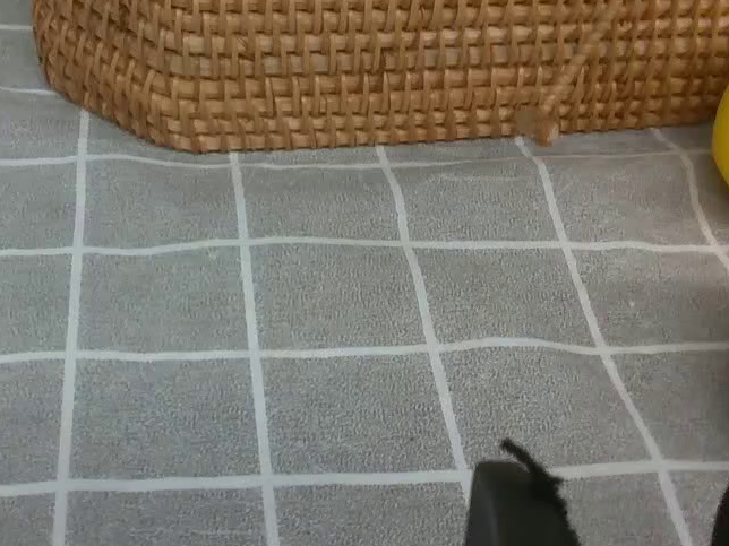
depth reading for pixel <504, 72>	327 millimeters
camera-to-pixel <416, 476> distance	248 millimeters
distance from camera to pixel <185, 518>	229 millimeters
Euclidean pixel <267, 317>–pixel <517, 496>	177 millimeters
farther one between pixel <590, 330> and pixel <517, 496>	pixel <590, 330>
